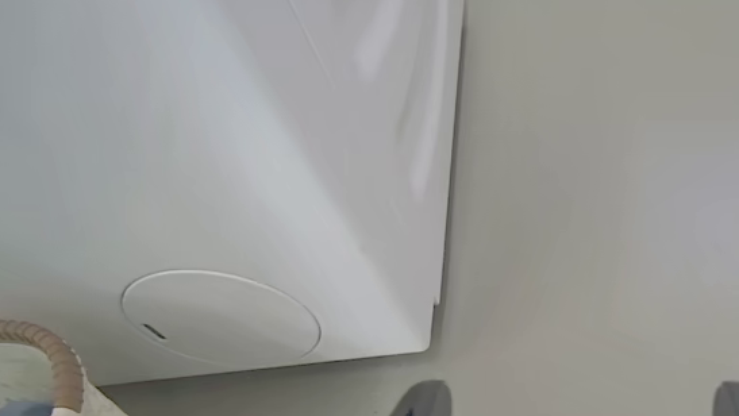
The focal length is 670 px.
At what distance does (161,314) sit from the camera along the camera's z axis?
41.8 cm

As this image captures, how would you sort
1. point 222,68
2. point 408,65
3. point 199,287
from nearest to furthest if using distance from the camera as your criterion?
point 222,68 → point 199,287 → point 408,65

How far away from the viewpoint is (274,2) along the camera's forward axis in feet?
0.95

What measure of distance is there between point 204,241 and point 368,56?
128 millimetres

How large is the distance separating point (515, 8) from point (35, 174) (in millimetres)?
458

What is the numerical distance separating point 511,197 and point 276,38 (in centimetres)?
25.8

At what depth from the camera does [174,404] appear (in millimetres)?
487

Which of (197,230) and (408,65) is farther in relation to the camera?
(408,65)

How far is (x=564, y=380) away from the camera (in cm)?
38.4

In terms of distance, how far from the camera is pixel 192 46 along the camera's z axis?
26.2 centimetres

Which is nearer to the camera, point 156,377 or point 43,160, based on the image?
point 43,160

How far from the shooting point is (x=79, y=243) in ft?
1.22

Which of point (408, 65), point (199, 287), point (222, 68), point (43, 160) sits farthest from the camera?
point (408, 65)

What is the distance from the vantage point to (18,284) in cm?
40.7

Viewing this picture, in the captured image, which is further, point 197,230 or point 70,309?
point 70,309

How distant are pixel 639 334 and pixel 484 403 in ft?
0.35

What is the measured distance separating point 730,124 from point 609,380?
0.23 metres

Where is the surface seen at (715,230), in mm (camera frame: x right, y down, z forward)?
(229, 12, 411)

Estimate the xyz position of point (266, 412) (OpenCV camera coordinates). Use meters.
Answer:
(-0.066, 0.134, 0.453)

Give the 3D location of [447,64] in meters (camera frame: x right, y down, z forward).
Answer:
(0.063, -0.115, 0.555)

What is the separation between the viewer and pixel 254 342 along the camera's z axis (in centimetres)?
43.3

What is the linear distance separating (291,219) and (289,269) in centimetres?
4.4

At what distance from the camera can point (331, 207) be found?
12.68 inches
